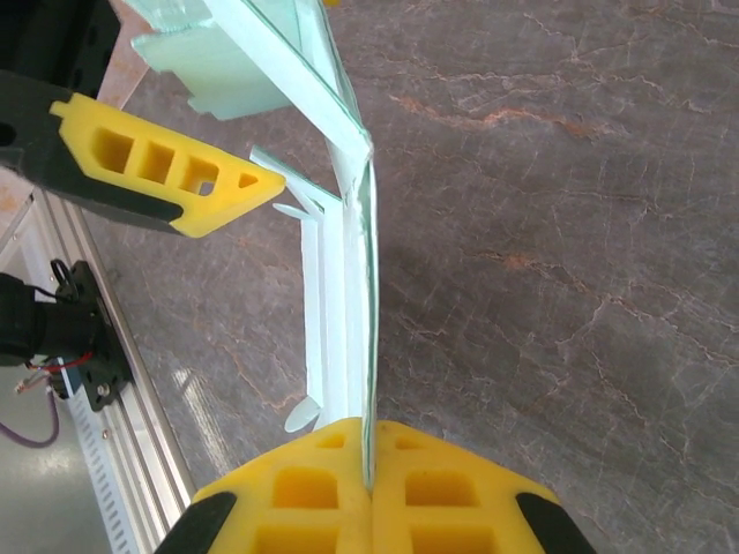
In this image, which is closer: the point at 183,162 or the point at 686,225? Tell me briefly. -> The point at 183,162 is the nearer one.
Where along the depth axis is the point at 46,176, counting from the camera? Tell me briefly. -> Roughly 4.6 inches from the viewpoint.
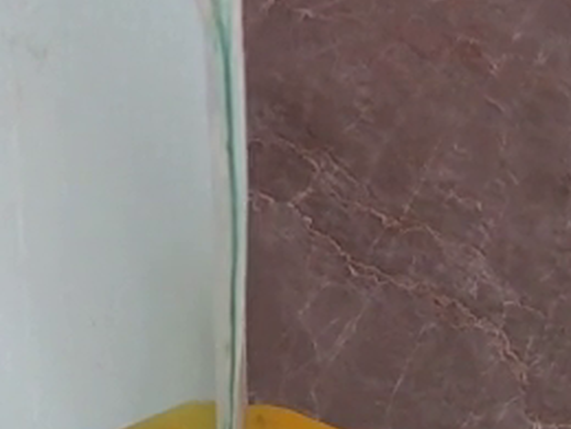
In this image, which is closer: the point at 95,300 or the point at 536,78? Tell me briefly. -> The point at 95,300 is the nearer one.
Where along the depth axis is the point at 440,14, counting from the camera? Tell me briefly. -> Roughly 11.6 inches from the viewpoint.
